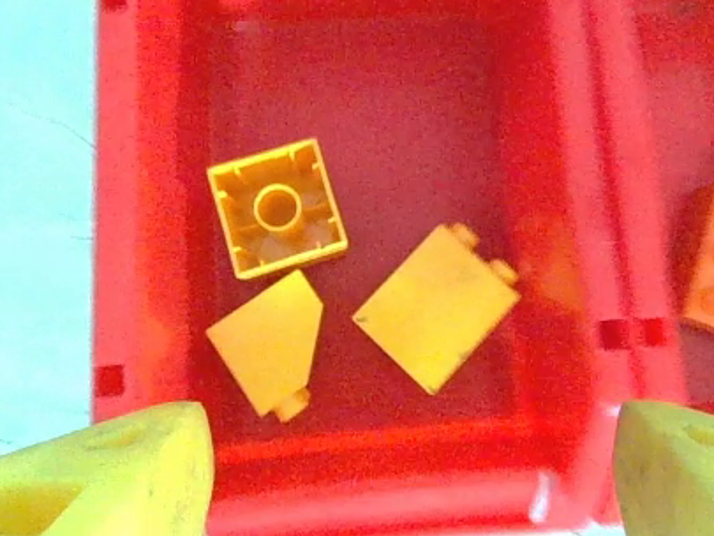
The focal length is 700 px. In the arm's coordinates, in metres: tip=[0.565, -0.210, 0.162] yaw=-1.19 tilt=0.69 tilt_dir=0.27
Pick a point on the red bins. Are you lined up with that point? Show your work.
Red bins: pixel (381, 494)
Spot straight below the gripper: (371, 384)
Gap right in the image ≈ 0.001 m
Gap up in the image ≈ -0.025 m
Image right, in the arm's axes = (cos(yaw), sin(yaw)) = (cos(-1.19), sin(-1.19)) = (0.372, -0.928)
Image up, in the arm's axes = (-sin(yaw), cos(yaw)) = (0.928, 0.372)
Move = gap right · image right + gap up · image up = 0.001 · (0.372, -0.928) + (-0.025) · (0.928, 0.372) = (-0.023, -0.010) m
New position = tip + move = (0.565, -0.210) + (-0.023, -0.010) = (0.542, -0.220) m
Distance to move = √((-0.023)² + (-0.010)²) = 0.025 m
Lined up (within 0.02 m)? 0.025 ≥ 0.02, so no
